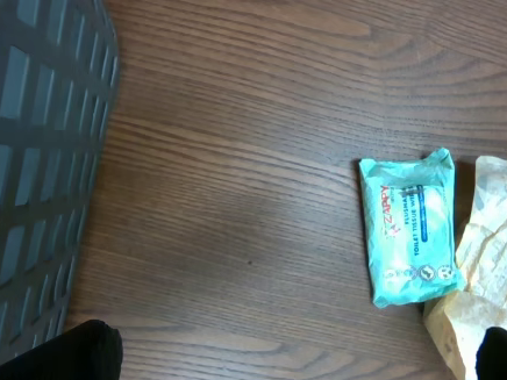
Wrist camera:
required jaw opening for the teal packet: 2.7 in.
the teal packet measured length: 4.7 in.
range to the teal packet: 12.0 in.
